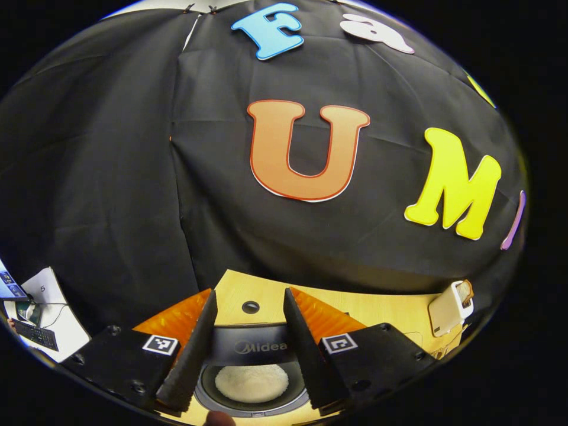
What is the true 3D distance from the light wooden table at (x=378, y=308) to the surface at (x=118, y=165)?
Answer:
100.5 cm
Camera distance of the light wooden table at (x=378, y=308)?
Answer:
50.2 cm
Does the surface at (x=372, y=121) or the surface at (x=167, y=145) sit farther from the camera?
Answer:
the surface at (x=167, y=145)
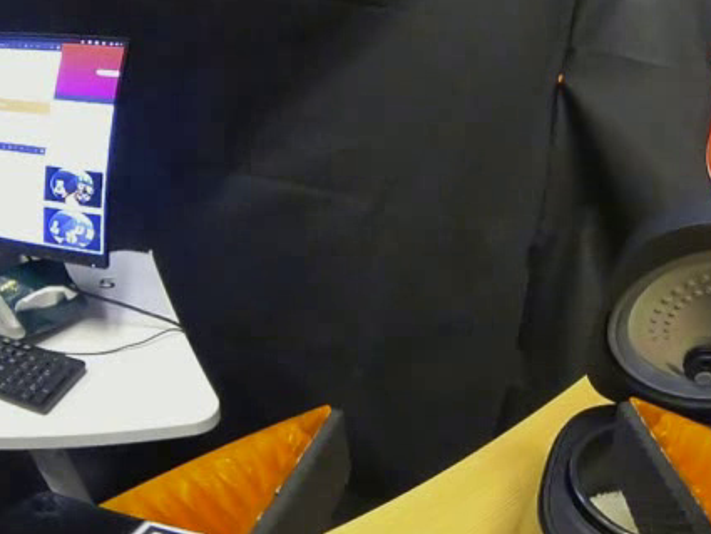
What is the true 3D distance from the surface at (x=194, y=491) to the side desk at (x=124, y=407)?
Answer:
48.3 cm
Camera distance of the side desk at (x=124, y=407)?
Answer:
52.1 cm
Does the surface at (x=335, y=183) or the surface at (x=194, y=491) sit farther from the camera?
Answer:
the surface at (x=335, y=183)
